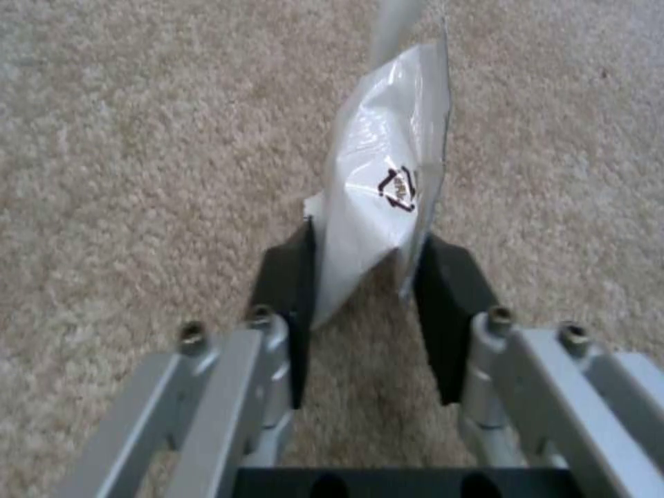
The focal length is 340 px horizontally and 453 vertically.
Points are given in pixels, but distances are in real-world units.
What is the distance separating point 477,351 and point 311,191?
87mm

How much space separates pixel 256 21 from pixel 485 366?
6.97 inches

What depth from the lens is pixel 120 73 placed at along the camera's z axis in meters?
0.16

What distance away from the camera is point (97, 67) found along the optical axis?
6.18 inches

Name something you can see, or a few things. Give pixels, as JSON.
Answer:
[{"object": "white plastic wrapper", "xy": [376, 200]}]

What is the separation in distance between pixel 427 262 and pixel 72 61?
0.17 metres

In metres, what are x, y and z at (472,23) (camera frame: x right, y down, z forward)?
(0.088, -0.105, 0.210)

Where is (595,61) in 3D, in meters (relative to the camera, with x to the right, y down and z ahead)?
(0.168, -0.089, 0.213)

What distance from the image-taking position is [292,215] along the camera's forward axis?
5.48 inches

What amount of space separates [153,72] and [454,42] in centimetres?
16.5

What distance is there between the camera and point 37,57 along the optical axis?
15.4 centimetres

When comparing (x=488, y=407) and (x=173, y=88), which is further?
(x=173, y=88)

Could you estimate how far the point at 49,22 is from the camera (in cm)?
16.5

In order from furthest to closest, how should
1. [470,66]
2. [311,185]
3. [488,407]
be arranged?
1. [470,66]
2. [311,185]
3. [488,407]

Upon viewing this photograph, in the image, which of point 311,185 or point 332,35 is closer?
point 311,185

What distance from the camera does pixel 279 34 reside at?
0.608 feet

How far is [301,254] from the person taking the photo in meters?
0.10

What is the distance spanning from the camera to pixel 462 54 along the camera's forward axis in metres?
0.19
